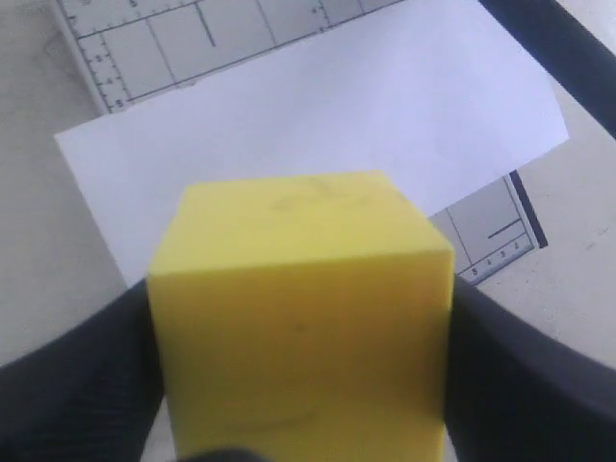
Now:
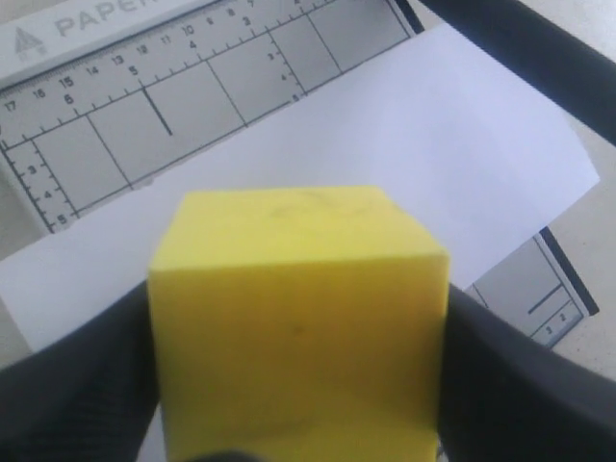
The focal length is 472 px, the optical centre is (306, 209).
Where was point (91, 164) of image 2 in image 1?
[147, 61]
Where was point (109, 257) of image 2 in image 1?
[156, 140]
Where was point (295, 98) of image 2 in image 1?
[321, 30]
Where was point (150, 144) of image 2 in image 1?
[196, 52]
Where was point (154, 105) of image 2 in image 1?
[202, 18]
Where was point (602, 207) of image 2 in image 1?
[568, 167]
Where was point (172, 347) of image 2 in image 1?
moved
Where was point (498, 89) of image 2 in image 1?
[494, 48]
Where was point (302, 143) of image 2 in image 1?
[322, 70]
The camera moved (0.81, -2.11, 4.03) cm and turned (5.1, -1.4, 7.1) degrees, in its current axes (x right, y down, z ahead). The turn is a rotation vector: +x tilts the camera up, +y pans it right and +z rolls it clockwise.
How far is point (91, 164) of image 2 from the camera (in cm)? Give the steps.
Same point in image 1: (147, 61)
Lens distortion: small
Corrected for the turn = (147, 61) rotated by (-5.1, 1.4, -7.1) degrees = (149, 126)
Parallax in x = 149 - 91 = 58 px
Pixels from centre = 149 - 306 = -157 px
Depth = (focal length · move right - pixels from centre · move ahead) / parallax = (472 · 0.81 - (-157) · 4.03) / 58 = (382.32 - (-632.71)) / 58 = 1015.03 / 58 = 17.5 cm
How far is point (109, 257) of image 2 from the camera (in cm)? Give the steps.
Same point in image 1: (156, 140)
Lens distortion: small
Corrected for the turn = (156, 140) rotated by (-5.1, 1.4, -7.1) degrees = (165, 201)
Parallax in x = 165 - 109 = 56 px
Pixels from centre = 165 - 306 = -141 px
Depth = (focal length · move right - pixels from centre · move ahead) / parallax = (472 · 0.81 - (-141) · 4.03) / 56 = (382.32 - (-568.23)) / 56 = 950.55 / 56 = 17.0 cm
